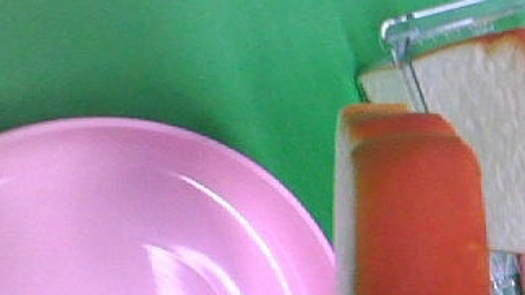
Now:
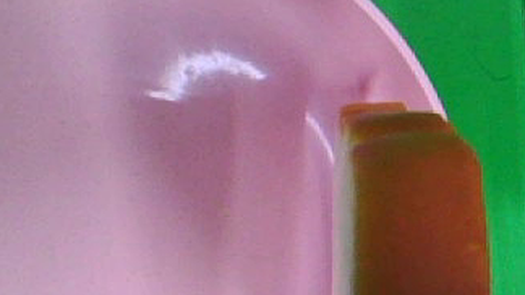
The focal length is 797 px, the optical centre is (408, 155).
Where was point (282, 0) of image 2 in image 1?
[178, 163]
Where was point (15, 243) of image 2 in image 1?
out of view
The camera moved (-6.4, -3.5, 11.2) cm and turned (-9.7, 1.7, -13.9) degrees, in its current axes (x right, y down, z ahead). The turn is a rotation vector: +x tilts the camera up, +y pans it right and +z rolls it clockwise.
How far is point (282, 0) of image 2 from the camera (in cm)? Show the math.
In image 1: (178, 163)
Lens distortion: small
With the camera's turn undone = (178, 163) rotated by (9.7, -1.7, 13.9) degrees = (169, -33)
Disparity in x = 169 - 282 = -113 px
Pixels from centre = 169 - 408 = -239 px
Depth = (focal length × move right - pixels from centre × move ahead) / disparity = (797 × (-6.4) - (-239) × 11.2) / (-113) = (-5100.8 - (-2676.8)) / (-113) = -2424 / (-113) = 21.5 cm
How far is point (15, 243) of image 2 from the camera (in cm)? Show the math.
In image 1: out of view, so can't triangulate
Depth ≈ 19.1 cm
